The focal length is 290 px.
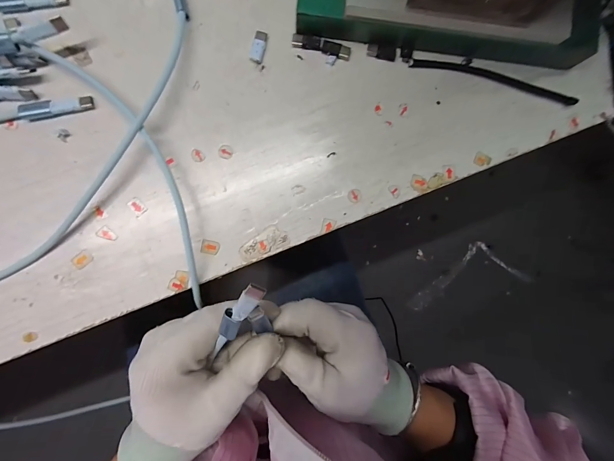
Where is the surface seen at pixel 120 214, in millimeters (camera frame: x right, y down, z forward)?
(-125, -11, 196)

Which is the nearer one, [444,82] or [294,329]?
[294,329]

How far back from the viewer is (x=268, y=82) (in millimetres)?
202

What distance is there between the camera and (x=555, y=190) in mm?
1010

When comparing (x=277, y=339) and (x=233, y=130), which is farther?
(x=233, y=130)

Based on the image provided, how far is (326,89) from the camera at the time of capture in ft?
0.67

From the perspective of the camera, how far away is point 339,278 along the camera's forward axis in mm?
442

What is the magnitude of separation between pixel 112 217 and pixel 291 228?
4.71 inches

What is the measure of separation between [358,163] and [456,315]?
104.0 centimetres

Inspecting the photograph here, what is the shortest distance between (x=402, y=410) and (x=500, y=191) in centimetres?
107.8

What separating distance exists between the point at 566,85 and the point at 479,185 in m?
0.96

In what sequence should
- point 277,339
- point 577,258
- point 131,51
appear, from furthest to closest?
point 577,258, point 131,51, point 277,339

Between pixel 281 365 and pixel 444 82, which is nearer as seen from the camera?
pixel 281 365

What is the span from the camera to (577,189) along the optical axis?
3.371 feet

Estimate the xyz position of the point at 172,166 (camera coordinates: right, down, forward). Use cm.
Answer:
(-9.1, -4.4, 19.8)

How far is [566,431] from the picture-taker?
24.9 cm

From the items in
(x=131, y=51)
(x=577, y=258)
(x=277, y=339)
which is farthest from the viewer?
(x=577, y=258)

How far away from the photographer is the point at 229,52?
0.661ft

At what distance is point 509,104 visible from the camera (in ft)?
0.70

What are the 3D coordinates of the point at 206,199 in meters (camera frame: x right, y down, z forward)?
(-0.069, -0.021, 0.199)

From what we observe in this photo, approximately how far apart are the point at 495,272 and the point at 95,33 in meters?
1.15

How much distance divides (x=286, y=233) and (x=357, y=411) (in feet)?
0.40

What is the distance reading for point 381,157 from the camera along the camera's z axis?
20.7 cm
